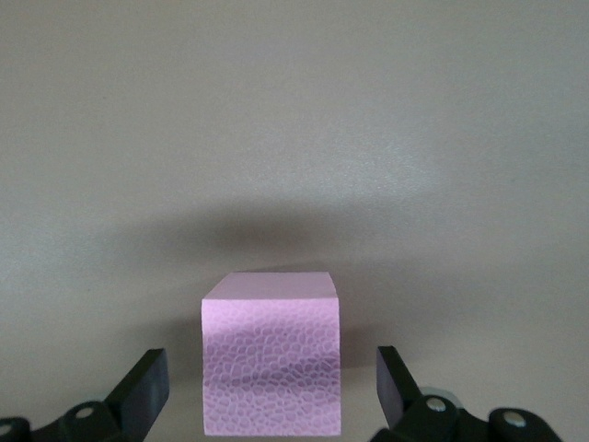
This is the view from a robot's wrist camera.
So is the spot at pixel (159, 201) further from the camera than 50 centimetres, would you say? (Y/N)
N.
